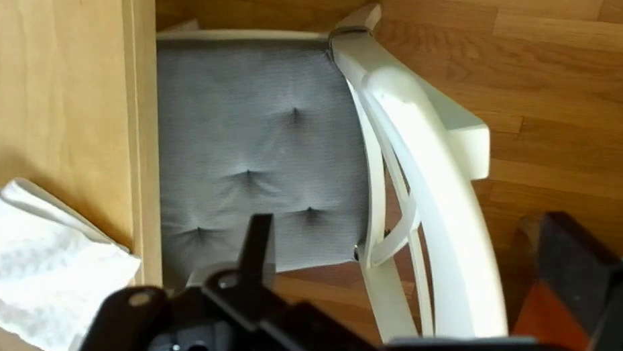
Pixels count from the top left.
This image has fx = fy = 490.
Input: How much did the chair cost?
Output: Can't tell from the photo
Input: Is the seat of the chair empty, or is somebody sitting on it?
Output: The seat is empty, with nobody sitting on it.
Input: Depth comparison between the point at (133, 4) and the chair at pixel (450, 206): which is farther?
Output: I think the point at (133, 4).
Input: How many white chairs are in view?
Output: Just one
